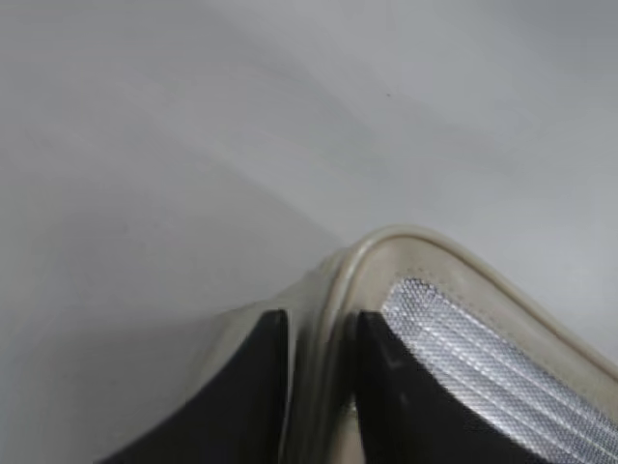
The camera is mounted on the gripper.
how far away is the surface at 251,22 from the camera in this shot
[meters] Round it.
0.30
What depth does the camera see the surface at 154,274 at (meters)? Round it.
0.24
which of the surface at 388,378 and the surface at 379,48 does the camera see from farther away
surface at 379,48
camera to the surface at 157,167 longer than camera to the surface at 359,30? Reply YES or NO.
NO
